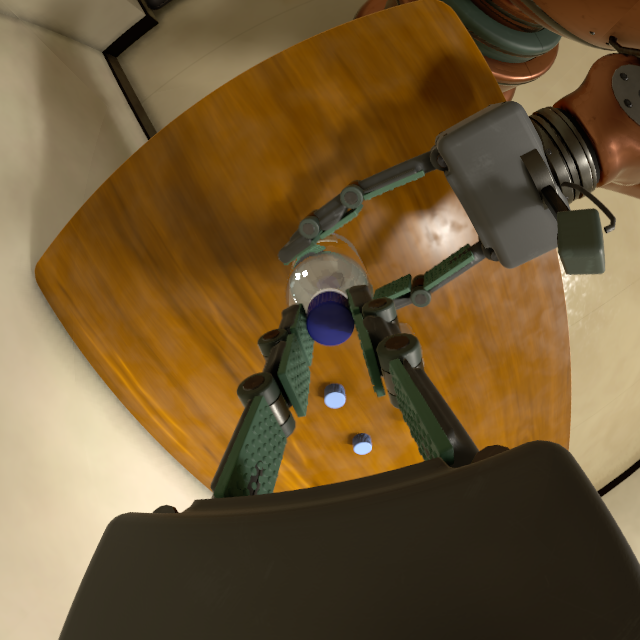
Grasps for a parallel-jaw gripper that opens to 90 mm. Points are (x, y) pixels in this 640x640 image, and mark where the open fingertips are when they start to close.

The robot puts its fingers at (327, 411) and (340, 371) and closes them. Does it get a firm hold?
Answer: Yes

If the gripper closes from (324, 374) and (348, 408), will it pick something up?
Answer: Yes

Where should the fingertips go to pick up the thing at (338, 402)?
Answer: [[315, 393], [354, 391]]

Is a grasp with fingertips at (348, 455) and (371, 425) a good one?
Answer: Yes

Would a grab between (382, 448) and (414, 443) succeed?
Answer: No

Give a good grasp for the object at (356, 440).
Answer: [[344, 442], [379, 438]]

